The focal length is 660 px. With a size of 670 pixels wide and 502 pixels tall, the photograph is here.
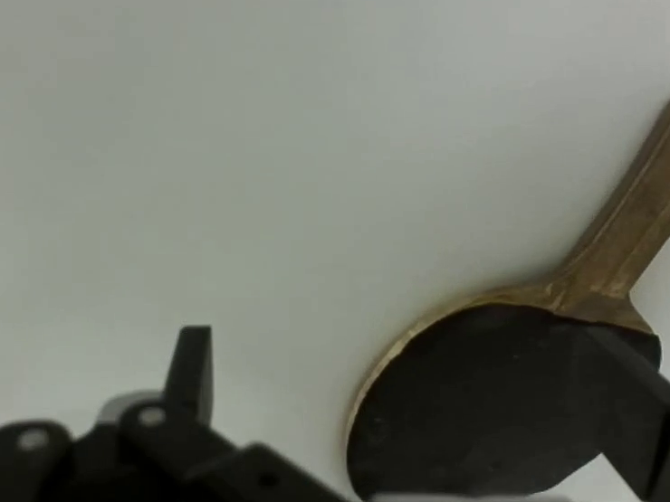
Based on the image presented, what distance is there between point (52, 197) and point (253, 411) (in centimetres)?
14.1

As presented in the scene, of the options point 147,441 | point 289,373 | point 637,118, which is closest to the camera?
point 147,441

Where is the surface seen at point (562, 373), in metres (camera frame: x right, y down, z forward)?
(0.108, 0.059, 0.330)

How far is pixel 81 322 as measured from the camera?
259mm

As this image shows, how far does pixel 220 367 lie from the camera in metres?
0.29

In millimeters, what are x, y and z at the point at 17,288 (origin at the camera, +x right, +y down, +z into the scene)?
(-122, 14, 243)

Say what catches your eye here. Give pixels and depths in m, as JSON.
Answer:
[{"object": "black paddle", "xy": [486, 412], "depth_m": 0.334}]

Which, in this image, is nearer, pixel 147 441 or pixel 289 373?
pixel 147 441

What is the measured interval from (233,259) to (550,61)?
136mm

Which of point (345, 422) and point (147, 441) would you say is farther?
point (345, 422)

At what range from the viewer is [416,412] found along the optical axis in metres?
0.32

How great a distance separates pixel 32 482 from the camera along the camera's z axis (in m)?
0.09

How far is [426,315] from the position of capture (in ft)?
0.99

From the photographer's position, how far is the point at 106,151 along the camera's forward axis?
0.22m

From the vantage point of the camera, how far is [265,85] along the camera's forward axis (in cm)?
22.6

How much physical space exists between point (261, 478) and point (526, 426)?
28.5cm

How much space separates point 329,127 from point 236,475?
168mm

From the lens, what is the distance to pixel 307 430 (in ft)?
1.07
